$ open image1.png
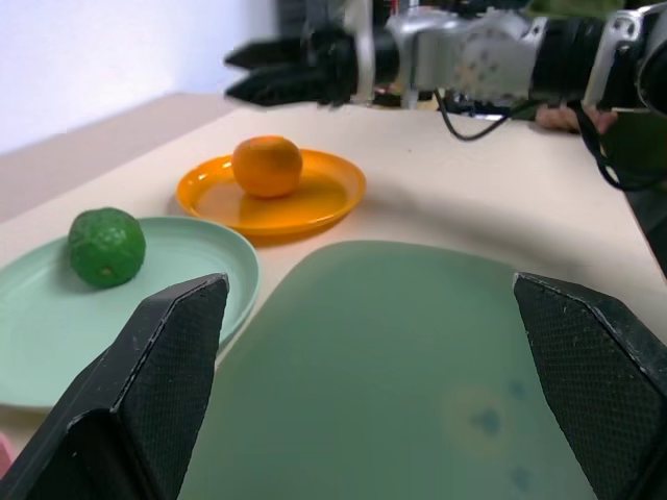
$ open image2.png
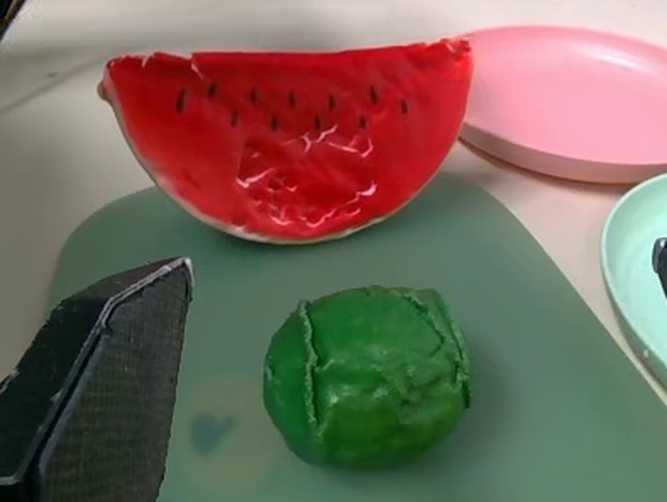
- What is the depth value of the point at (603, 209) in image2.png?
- 325 mm.
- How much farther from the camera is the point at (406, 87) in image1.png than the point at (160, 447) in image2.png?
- 253 mm.
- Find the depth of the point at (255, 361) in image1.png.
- 250 mm.
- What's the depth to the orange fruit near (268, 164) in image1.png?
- 407 mm.
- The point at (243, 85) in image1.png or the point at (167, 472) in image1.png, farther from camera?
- The point at (243, 85) in image1.png.
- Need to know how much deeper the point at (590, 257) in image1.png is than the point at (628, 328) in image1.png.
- 277 mm.
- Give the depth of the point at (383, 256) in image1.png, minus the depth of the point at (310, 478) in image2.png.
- 141 mm.
